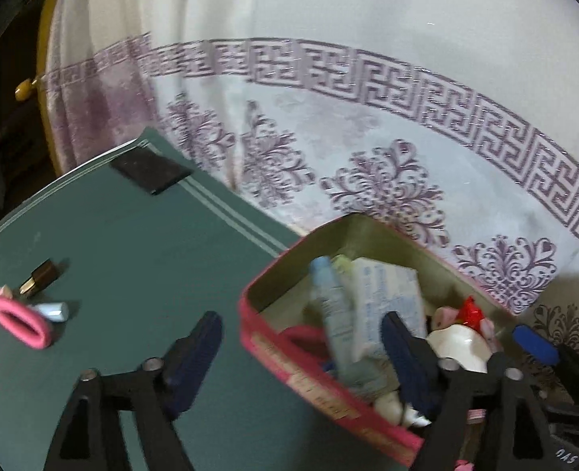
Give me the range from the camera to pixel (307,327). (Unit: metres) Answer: 0.184 m
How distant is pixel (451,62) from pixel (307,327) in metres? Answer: 0.241 m
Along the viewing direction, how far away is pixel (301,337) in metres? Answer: 0.176 m
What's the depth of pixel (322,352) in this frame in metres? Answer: 0.168 m
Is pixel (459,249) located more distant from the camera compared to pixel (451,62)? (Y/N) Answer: Y
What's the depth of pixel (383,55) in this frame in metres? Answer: 0.149 m
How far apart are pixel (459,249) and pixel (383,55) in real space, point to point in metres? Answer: 0.191 m
